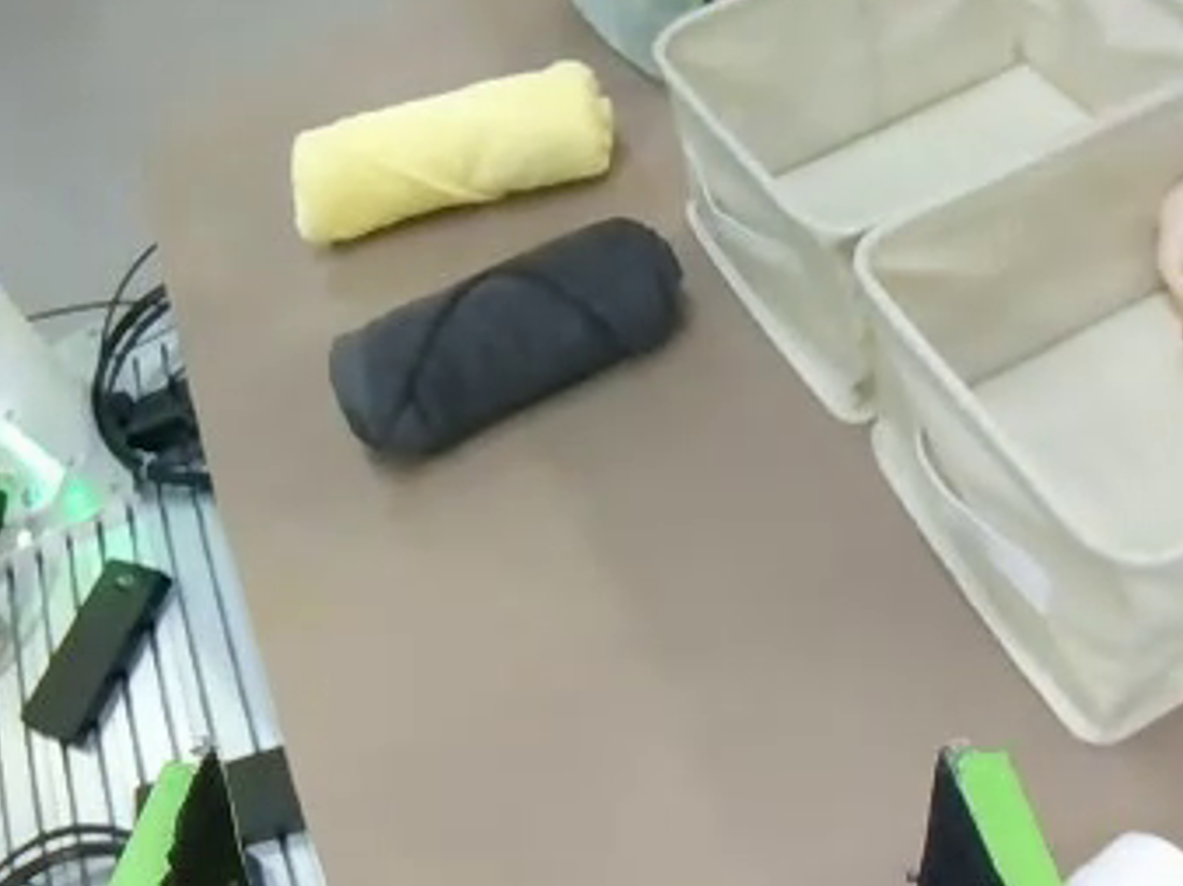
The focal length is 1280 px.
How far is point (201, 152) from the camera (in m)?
1.03
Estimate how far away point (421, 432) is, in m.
0.72
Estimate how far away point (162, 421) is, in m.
1.02
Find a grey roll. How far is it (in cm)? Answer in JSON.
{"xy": [558, 313], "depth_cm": 71.3}
